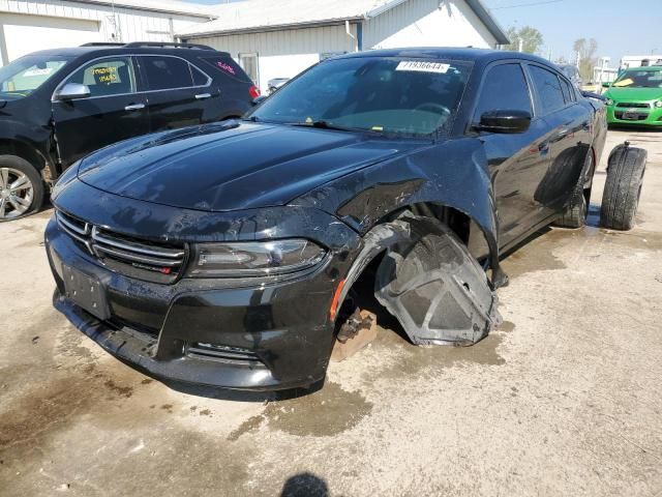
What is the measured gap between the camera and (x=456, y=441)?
2.27 meters

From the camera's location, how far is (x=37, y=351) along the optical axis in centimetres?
301

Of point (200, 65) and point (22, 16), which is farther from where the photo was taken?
point (22, 16)

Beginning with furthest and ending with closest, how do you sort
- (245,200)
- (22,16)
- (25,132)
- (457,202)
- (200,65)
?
(22,16) > (200,65) > (25,132) > (457,202) > (245,200)

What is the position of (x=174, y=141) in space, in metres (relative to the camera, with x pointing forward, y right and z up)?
(3.02, -0.89, 0.61)

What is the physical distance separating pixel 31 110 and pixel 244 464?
5029 mm

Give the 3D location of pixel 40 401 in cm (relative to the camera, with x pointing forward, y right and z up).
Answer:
(257, -140, -73)

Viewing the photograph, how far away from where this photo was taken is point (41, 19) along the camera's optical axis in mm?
15273

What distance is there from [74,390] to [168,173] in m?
1.20

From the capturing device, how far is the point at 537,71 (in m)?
4.21

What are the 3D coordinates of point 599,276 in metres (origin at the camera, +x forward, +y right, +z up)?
(4.18, 2.11, -0.22)

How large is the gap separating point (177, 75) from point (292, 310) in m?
5.71

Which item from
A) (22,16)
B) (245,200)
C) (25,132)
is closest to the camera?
(245,200)

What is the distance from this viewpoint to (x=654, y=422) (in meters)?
2.40

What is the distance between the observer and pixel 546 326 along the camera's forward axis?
131 inches

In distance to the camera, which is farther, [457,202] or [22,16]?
[22,16]

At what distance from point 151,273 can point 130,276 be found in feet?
0.33

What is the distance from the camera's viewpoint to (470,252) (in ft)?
10.0

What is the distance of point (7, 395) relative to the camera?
262 centimetres

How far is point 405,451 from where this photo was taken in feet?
7.25

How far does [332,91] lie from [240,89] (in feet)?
14.3

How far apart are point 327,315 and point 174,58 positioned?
5842 mm

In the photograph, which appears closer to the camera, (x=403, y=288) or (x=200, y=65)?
(x=403, y=288)
